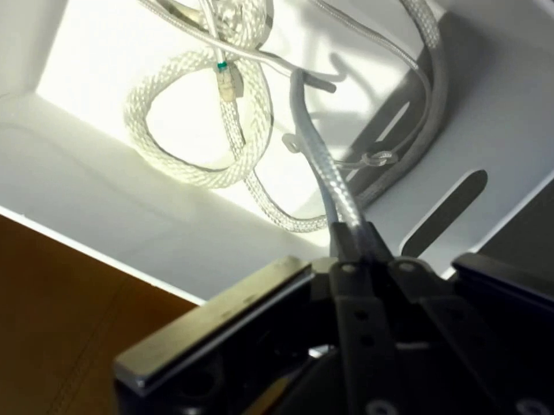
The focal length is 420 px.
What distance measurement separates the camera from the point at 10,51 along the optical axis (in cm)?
35.2

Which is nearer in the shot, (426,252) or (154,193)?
(426,252)

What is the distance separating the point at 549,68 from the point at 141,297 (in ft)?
1.31

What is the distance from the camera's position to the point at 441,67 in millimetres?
387

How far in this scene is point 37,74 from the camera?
40.5 cm

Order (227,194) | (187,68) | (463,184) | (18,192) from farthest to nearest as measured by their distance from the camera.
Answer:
1. (227,194)
2. (187,68)
3. (463,184)
4. (18,192)

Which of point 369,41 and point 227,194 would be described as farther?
point 227,194

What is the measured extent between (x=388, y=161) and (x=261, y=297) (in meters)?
0.35

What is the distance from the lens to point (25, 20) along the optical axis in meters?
0.35

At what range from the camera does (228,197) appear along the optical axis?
463 mm

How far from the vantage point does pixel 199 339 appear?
0.312 feet

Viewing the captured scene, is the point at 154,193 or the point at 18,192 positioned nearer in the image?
the point at 18,192

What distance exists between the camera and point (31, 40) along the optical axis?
0.37m

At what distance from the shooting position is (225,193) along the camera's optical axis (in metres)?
0.46

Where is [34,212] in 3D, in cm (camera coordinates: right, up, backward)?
(-17.1, -0.4, -30.2)

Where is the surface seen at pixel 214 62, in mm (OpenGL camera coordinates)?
(-57, 132, -387)

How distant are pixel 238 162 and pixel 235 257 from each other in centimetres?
10.2

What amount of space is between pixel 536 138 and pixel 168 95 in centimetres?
31.9

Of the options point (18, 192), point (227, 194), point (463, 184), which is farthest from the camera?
point (227, 194)

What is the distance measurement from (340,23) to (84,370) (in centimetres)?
37.1

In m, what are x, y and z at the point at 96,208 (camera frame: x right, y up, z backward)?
(-0.146, -0.001, -0.344)

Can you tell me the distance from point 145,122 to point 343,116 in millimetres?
198

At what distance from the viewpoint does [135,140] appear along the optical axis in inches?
16.88
